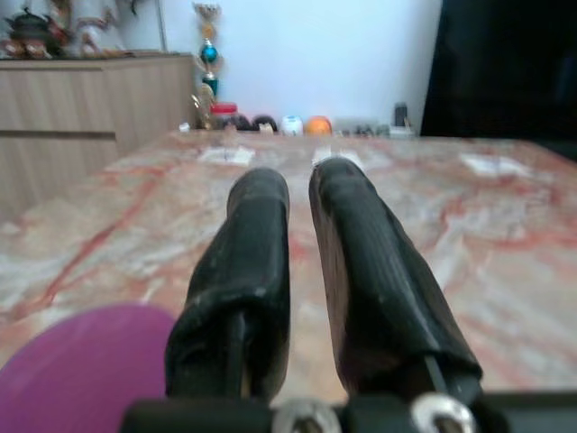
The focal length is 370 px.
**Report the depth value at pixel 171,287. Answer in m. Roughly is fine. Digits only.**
0.34

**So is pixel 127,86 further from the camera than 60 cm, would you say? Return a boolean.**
true

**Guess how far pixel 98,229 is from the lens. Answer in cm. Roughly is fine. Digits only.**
44

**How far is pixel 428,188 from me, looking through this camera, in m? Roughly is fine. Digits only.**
0.59

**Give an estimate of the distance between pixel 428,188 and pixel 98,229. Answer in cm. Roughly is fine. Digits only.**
48

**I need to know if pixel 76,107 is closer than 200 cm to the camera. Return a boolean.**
true

